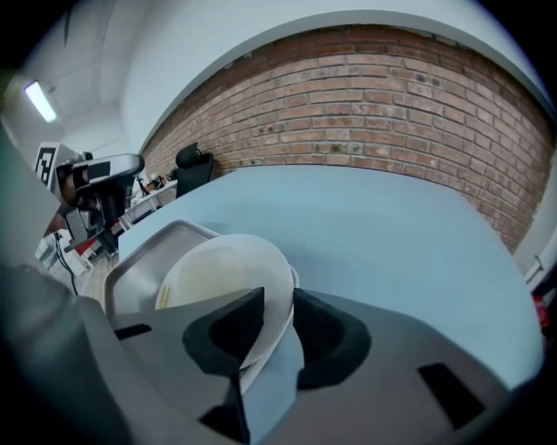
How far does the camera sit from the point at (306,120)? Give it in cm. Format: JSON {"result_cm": 52.6}
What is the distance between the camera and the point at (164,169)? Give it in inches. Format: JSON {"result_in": 59.2}
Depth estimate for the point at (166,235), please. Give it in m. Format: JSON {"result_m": 0.246}
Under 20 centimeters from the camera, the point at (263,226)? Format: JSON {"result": false}
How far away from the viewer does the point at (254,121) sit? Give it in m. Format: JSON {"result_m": 0.635}
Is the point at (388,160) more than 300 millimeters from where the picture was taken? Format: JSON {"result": true}
